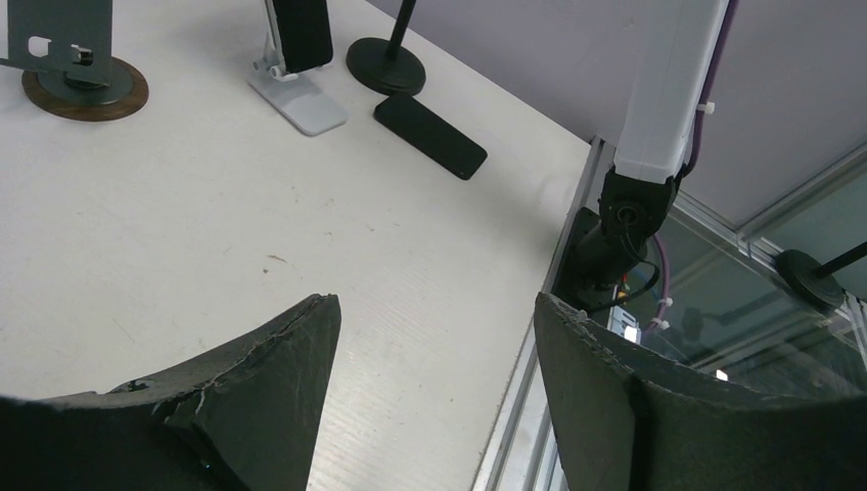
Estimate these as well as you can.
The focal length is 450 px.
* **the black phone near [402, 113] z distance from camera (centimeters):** 56.1
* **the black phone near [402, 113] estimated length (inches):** 5.7
